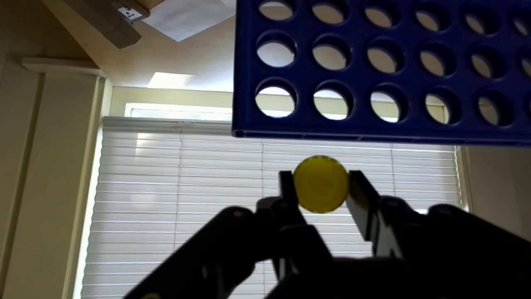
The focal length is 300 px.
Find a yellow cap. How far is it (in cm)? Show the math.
Location: (320, 173)
Edges: (315, 156), (329, 211)
Size in the image = √((329 − 315)² + (211 − 156)²) = 57 px
Real size ≈ 2.9 cm
Distance from the camera = focal length × real size / size in the image = 300 × 2.9 / 57 = 15.3 cm
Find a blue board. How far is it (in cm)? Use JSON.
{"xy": [500, 45], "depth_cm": 19.9}
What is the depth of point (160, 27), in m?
0.467
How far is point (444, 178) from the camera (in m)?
0.775
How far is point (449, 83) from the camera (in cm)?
19.0
